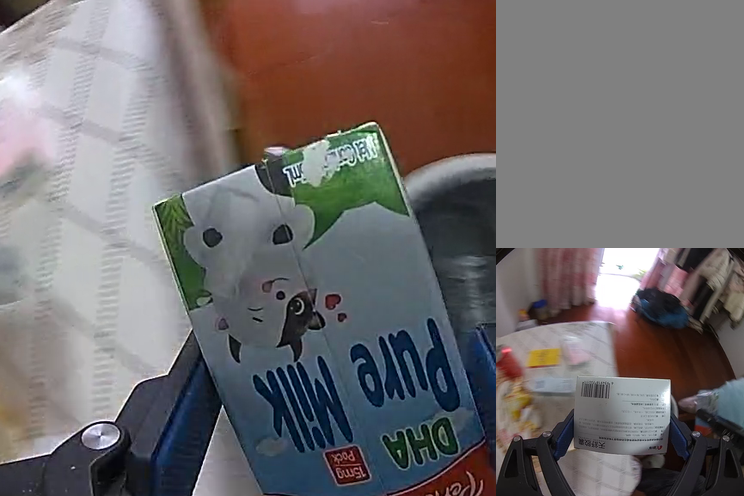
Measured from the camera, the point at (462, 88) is 26 inches away.
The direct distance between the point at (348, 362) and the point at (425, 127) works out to 26 inches.
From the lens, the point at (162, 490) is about 3 inches away.
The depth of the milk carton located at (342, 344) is 4 inches.
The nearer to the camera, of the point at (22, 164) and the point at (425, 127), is the point at (22, 164).
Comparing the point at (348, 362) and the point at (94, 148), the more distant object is the point at (94, 148).
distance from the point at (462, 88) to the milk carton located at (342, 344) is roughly 27 inches
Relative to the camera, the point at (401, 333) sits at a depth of 4 inches.
